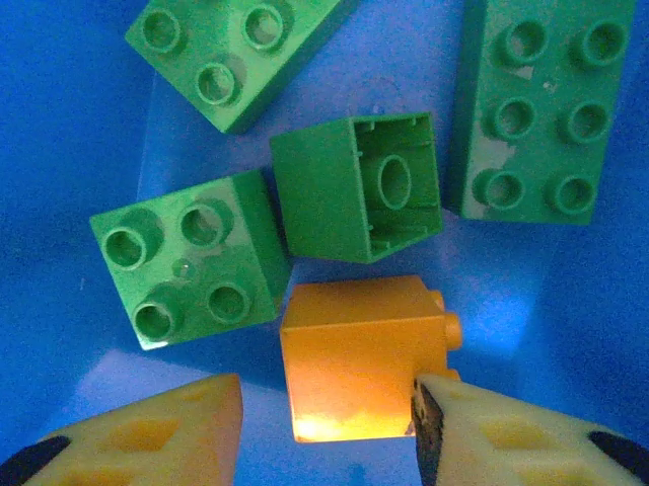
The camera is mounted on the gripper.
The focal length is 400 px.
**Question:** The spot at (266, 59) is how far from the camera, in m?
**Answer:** 0.093

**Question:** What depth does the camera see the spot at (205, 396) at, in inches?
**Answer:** 3.1

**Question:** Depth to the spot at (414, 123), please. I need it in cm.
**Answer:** 9.4

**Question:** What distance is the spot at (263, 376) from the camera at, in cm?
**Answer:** 13.8

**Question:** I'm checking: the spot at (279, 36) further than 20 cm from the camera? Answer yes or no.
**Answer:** No.

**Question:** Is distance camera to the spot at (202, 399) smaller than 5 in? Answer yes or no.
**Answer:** Yes.

